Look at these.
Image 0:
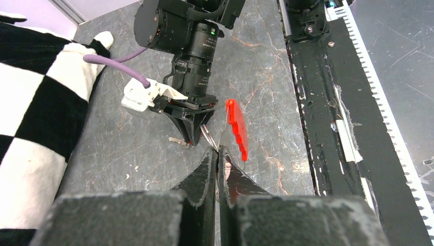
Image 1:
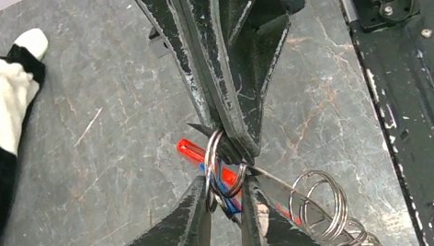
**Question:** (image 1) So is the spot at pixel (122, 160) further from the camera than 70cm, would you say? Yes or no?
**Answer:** no

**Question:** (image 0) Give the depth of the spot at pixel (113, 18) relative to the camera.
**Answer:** 75.0cm

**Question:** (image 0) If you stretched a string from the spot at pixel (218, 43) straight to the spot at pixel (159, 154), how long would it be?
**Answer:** 29.0cm

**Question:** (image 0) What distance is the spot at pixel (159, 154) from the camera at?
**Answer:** 44.8cm

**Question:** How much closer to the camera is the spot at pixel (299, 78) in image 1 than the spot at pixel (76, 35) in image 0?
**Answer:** 29.1cm

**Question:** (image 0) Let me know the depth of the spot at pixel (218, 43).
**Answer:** 52.7cm

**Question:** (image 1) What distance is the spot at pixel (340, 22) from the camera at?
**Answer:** 51.2cm

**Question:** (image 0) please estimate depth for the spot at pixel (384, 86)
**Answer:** 35.4cm

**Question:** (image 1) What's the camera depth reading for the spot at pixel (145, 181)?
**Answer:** 51.1cm

